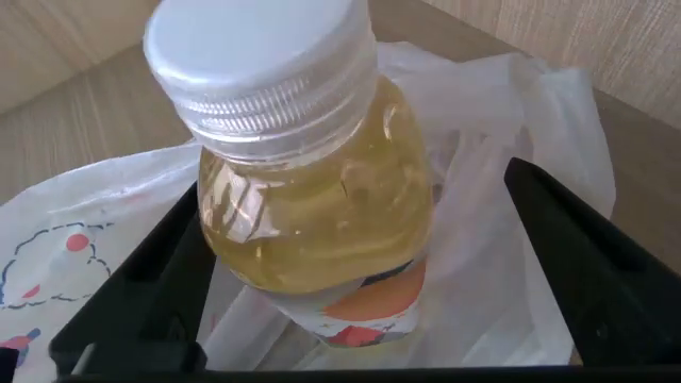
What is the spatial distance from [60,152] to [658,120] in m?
0.497

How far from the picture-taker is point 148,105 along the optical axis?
1.141ft

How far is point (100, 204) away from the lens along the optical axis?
20.8 centimetres

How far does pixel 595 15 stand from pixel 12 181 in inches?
19.48

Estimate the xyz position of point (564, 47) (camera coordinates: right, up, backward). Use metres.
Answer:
(0.169, 0.108, -0.262)

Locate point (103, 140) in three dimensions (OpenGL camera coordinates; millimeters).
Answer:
(-227, 47, -329)

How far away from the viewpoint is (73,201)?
0.203 meters

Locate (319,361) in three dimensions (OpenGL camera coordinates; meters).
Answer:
(-0.011, -0.086, -0.173)

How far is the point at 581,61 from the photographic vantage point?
25.7cm

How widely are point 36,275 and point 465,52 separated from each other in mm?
358

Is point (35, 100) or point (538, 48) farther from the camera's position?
point (35, 100)

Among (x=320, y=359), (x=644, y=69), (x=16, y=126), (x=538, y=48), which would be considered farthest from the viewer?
(x=16, y=126)

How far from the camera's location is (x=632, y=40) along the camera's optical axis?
0.730 ft

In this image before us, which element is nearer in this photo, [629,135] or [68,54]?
[629,135]

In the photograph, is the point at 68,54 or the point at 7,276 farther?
the point at 68,54

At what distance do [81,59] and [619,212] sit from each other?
53.9 cm

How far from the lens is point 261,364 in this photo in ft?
0.598

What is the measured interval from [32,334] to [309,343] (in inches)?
5.81

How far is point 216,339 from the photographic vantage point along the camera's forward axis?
0.180 meters

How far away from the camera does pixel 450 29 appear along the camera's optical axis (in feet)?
1.107

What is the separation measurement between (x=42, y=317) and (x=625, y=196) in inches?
13.72

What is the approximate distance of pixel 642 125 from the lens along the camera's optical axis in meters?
0.243

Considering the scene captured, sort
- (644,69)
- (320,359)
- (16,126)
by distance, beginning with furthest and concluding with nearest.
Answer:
(16,126) > (644,69) > (320,359)
